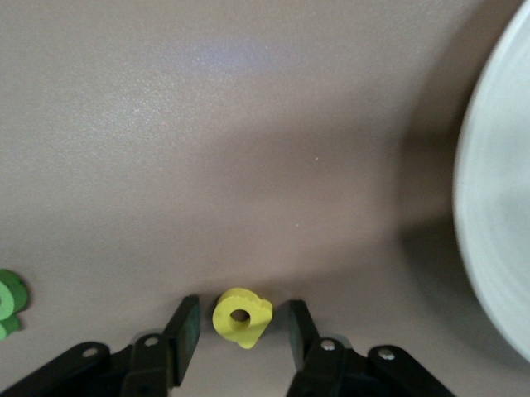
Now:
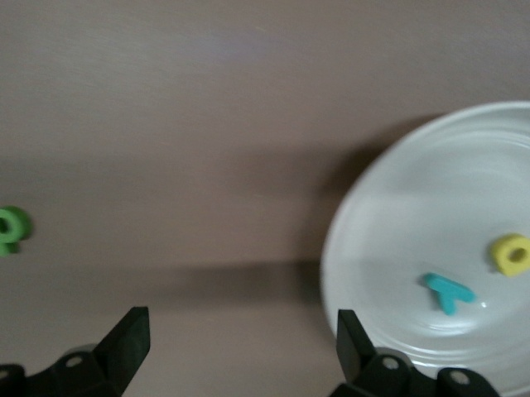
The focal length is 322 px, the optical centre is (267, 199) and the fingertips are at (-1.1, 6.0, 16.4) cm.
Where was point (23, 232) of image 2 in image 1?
[19, 299]
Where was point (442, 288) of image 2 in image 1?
out of view
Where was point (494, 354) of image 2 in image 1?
out of view
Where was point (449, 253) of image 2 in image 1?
out of view
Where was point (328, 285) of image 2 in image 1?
[468, 246]
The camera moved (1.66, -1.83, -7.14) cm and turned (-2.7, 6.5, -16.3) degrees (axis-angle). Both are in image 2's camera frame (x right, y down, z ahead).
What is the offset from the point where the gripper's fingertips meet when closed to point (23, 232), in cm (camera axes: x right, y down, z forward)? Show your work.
Same point in image 1: (19, 299)
Lens distortion: small
Without the rotation = (19, 299) rotated by (2.7, -6.5, 16.3) degrees = (-61, 207)
Disparity in x = -61 - 23 = -84 px
Pixels from centre = -61 - 267 = -328 px
Depth = (focal length × move right - pixels from centre × move ahead) / disparity = (322 × 1.66 - (-328) × (-7.14)) / (-84) = (534.52 - 2341.92) / (-84) = -1807.4 / (-84) = 21.5 cm
Right of the camera ≈ -16.5 cm
Down from the camera ≈ 2.2 cm
Offset = (right, down, depth) - fingertips = (-16.5, 2.2, 21.5) - (-1.1, 6.0, 16.4) = (-15.4, -3.8, 5.1) cm
Between the fingers? no
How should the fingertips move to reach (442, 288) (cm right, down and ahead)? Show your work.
Same point in image 1: out of view, so can't triangulate
Depth ≈ 21.4 cm
Right of the camera ≈ 11.8 cm
Down from the camera ≈ 6.0 cm
Offset = (right, down, depth) - fingertips = (11.8, 6.0, 21.4) - (-1.1, 6.0, 16.4) = (12.9, 0.0, 5.0) cm
Between the fingers? no
